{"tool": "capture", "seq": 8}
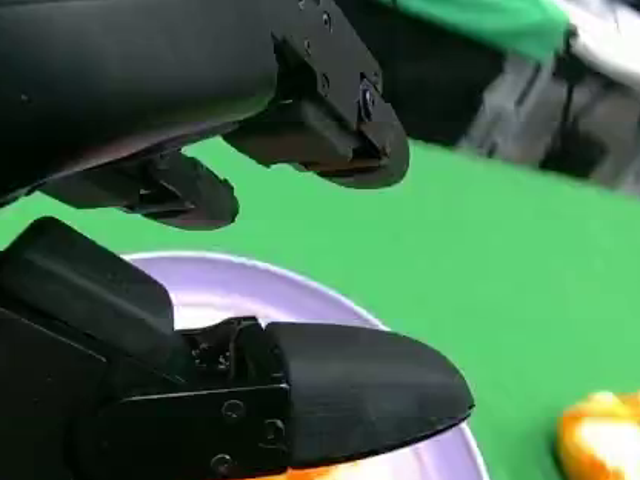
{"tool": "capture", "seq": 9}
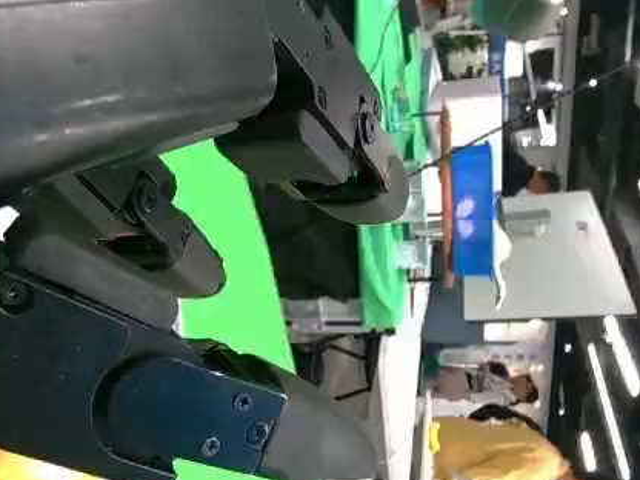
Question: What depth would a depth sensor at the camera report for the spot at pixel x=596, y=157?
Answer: 6.069 m

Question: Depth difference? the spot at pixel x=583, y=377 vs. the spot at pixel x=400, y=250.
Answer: 4.318 m

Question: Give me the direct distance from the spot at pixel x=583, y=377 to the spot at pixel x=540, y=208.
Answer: 4.321 m

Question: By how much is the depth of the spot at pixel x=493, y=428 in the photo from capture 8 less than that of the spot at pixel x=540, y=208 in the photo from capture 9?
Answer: 1.373 m

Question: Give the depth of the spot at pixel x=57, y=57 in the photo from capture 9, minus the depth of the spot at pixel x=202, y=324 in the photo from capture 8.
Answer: -0.208 m

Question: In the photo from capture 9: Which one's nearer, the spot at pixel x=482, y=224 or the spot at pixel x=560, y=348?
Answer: the spot at pixel x=482, y=224

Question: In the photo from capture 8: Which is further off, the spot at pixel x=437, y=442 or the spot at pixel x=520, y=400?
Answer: the spot at pixel x=520, y=400

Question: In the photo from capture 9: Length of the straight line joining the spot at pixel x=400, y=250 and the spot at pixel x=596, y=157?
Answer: 5.657 m

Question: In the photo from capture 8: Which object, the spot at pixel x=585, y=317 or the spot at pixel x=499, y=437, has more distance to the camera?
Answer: the spot at pixel x=585, y=317

